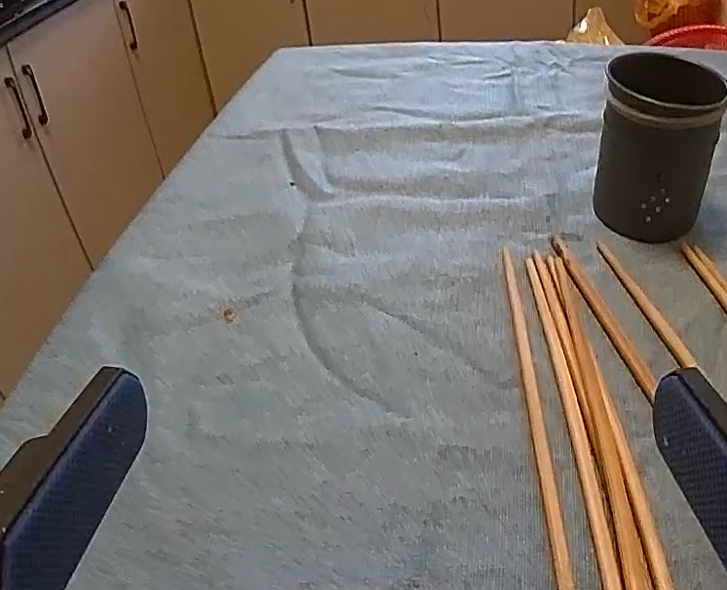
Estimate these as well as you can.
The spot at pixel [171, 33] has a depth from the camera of 147cm.
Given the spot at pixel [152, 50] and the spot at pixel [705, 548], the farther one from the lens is the spot at pixel [152, 50].
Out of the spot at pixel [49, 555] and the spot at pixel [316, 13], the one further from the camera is the spot at pixel [316, 13].
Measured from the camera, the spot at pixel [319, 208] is 42cm away.
